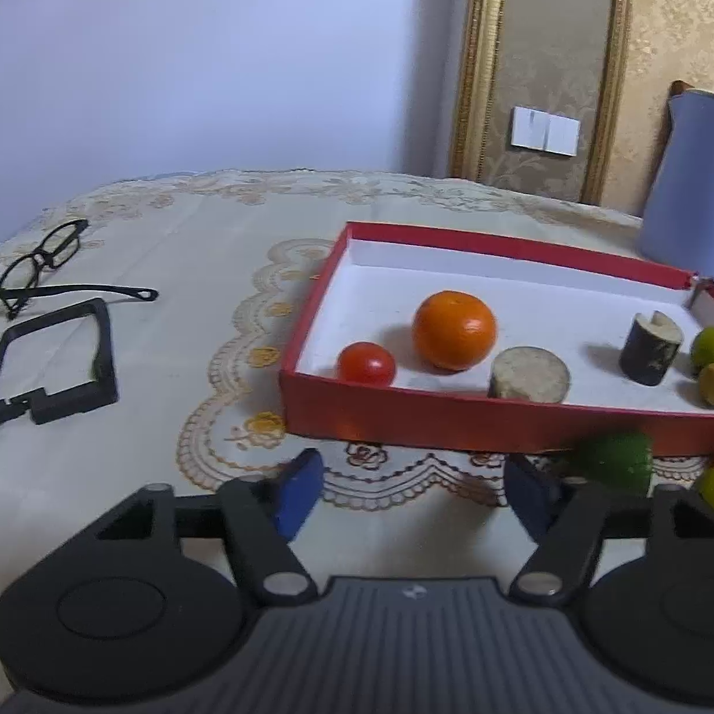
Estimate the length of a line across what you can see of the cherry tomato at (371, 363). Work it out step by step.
Actual size ≈ 2.6 cm
Opposite edges: (337, 358), (395, 367)
Size in the image = √((395 − 337)² + (367 − 358)²) = 59 px
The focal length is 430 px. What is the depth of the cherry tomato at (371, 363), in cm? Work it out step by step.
Distance = focal length × actual size / size in the image = 430 × 2.6 / 59 = 18.9 cm
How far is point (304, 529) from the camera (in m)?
0.14
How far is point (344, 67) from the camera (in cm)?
75.2
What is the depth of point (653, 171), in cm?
100.4
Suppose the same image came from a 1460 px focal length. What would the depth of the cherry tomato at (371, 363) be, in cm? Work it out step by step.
Distance = focal length × actual size / size in the image = 1460 × 2.6 / 59 = 64.3 cm
